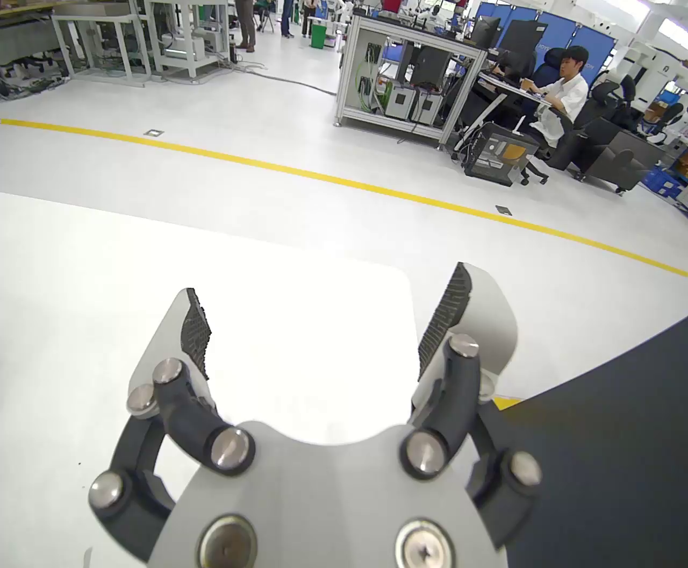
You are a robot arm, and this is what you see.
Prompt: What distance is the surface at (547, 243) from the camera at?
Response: 73.2 in

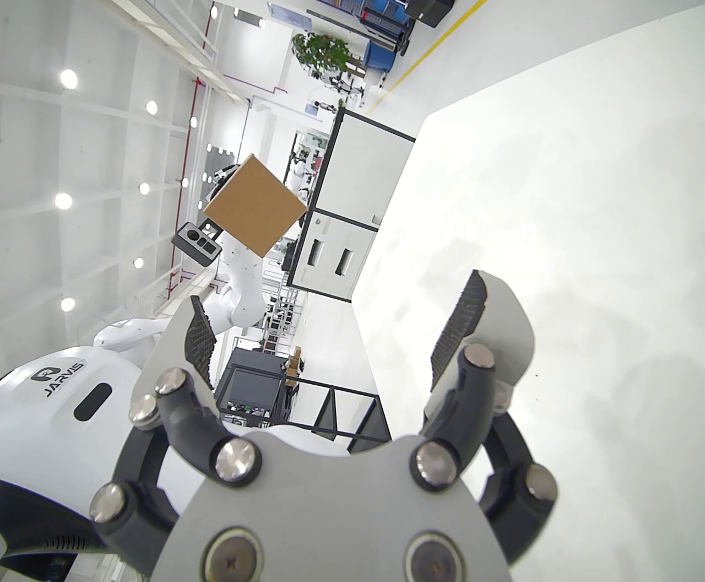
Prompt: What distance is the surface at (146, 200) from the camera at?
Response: 201.4 in

